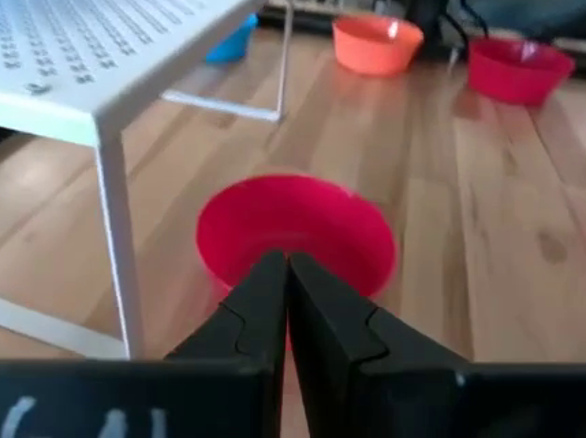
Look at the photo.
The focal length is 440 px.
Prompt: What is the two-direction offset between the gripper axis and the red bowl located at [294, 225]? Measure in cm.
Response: Right: 1.9 cm / down: 7.5 cm.

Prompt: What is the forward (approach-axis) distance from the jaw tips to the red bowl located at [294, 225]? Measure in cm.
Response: About 19.9 cm.

